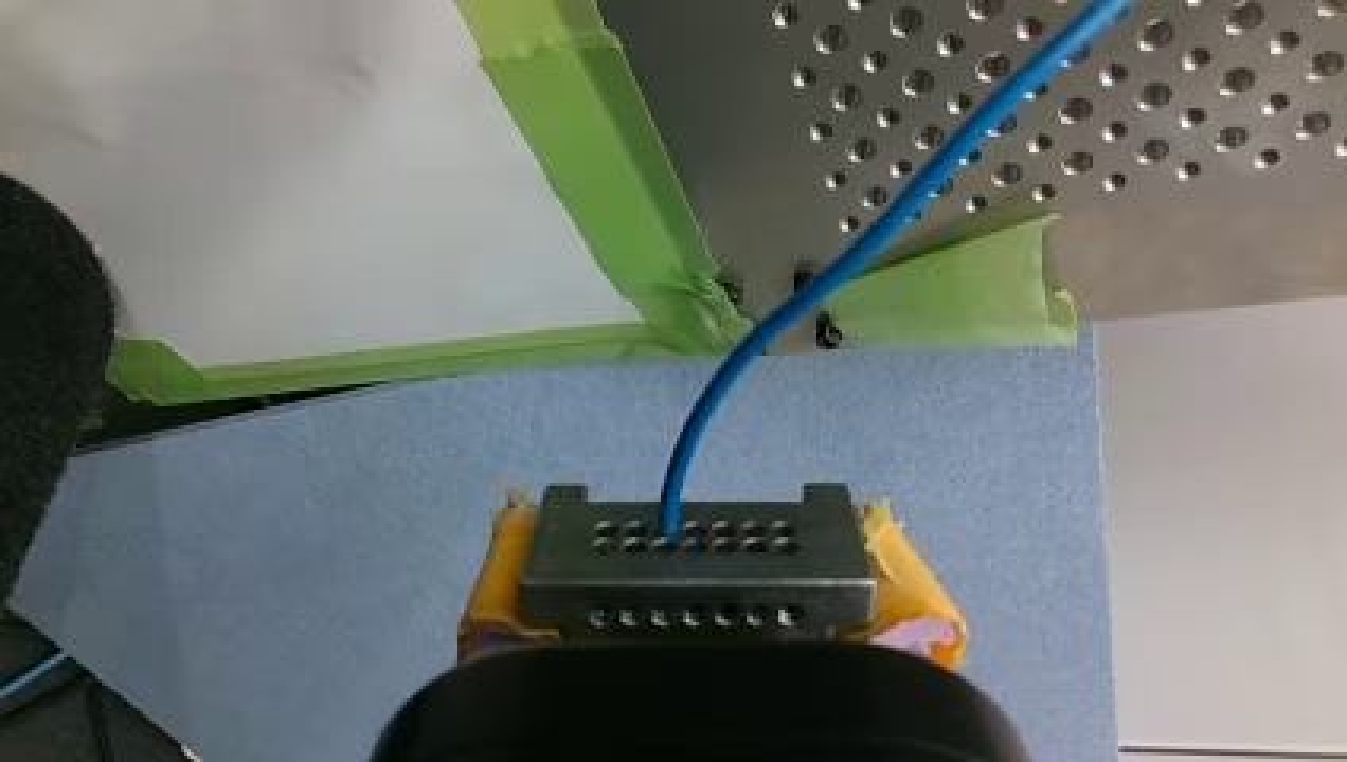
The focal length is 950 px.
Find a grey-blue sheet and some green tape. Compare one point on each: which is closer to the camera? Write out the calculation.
Grey-blue sheet: pixel (249, 573), depth ≈ 56.3 cm
Green tape: pixel (967, 296), depth ≈ 32.7 cm
Comparison: 32.7 < 56.3
Answer: green tape
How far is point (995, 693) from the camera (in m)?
0.605
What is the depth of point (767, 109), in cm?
28.7
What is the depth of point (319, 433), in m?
0.488
